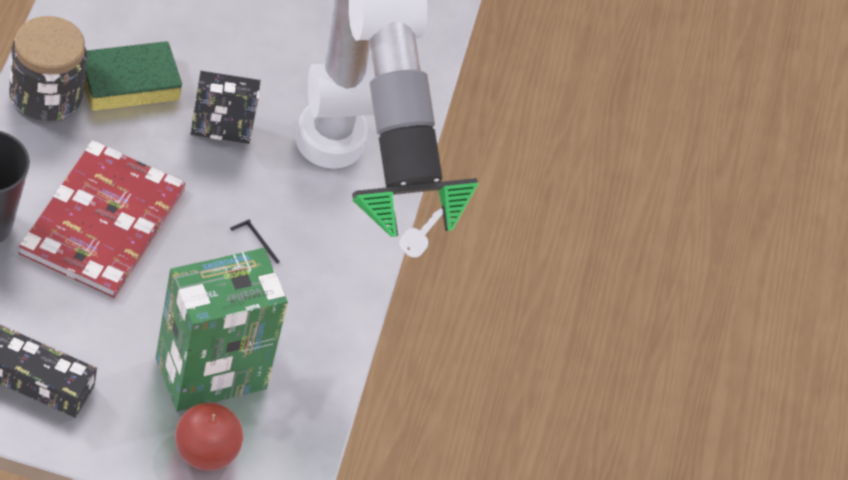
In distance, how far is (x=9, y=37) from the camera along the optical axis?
3699 millimetres

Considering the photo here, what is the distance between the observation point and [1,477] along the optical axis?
126.72 inches

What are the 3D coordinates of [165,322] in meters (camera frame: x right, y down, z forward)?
(-0.267, 0.085, 2.326)

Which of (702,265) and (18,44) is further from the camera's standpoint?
(702,265)

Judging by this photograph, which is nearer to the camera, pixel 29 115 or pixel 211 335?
pixel 211 335

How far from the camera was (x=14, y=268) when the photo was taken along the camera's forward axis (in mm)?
2431

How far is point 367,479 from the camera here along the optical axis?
3.329m

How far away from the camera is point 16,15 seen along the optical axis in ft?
12.236

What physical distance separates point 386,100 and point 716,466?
4.595 ft

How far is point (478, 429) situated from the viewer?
3.418 m

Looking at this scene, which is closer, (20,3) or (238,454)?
(238,454)

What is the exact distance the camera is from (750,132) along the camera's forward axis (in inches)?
152.77

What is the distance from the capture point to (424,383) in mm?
3449

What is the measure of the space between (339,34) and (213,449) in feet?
1.605

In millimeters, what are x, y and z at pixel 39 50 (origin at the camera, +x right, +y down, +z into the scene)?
(-425, -210, 2491)

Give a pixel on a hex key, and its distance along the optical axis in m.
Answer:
(258, 236), 2.511 m

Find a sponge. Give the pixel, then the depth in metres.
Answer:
[131, 76], 2.581 metres

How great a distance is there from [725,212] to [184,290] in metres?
1.687

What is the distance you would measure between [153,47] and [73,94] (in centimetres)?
12.7
